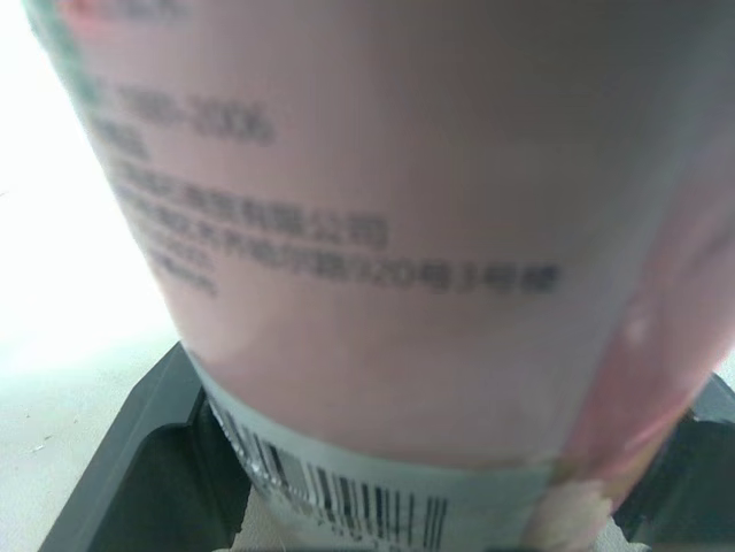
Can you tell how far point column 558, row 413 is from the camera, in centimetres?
Around 5.2 cm.
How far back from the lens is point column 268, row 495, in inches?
Around 2.4 in.
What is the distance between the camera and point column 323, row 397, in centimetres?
Around 5.5 cm.
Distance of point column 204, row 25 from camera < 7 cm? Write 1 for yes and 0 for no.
1
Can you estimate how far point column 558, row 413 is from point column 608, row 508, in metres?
Around 0.023 m.
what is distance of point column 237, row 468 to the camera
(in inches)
Around 2.7 in.
